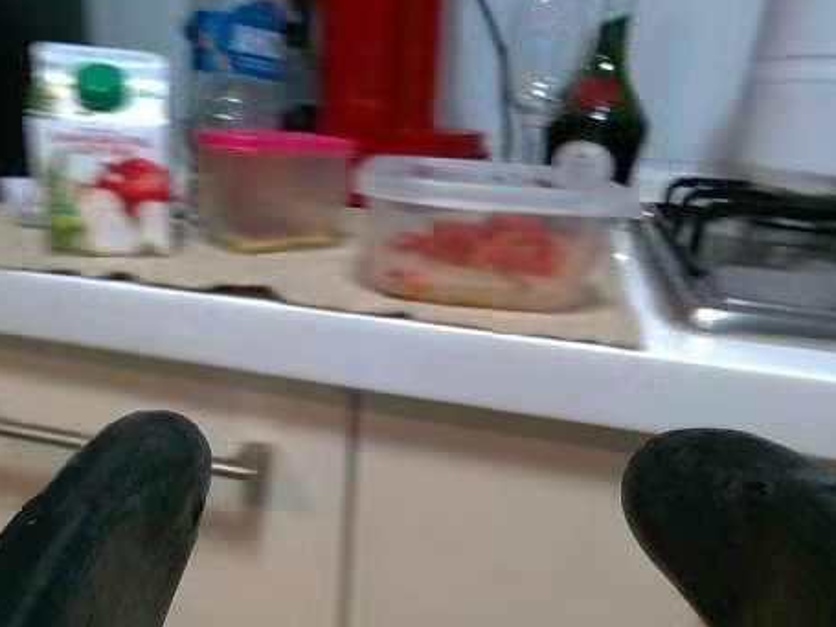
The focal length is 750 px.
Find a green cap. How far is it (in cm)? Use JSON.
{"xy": [100, 81], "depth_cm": 38.9}
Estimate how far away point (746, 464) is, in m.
0.08
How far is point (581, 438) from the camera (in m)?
0.35
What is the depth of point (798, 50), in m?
0.56
